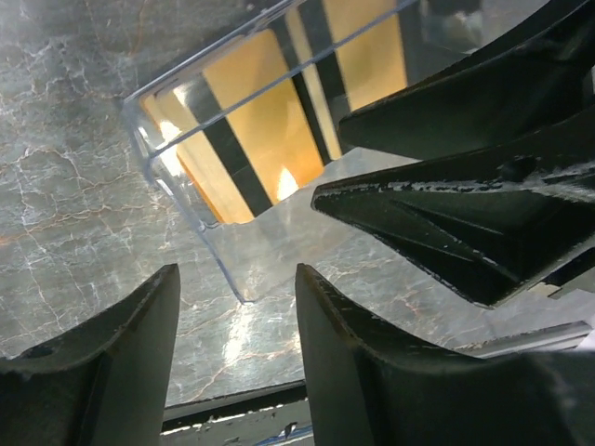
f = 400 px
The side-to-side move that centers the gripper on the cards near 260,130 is 0.011 metres right.
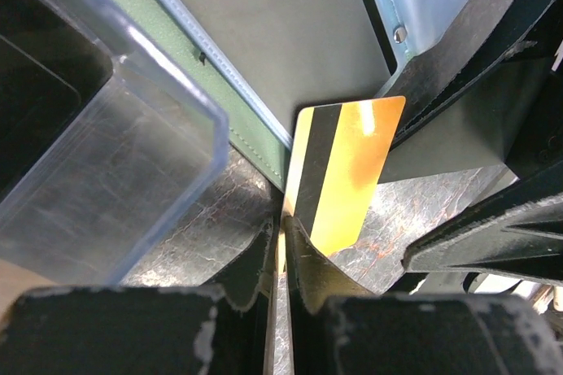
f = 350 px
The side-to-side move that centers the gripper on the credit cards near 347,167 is 0.028 metres right.
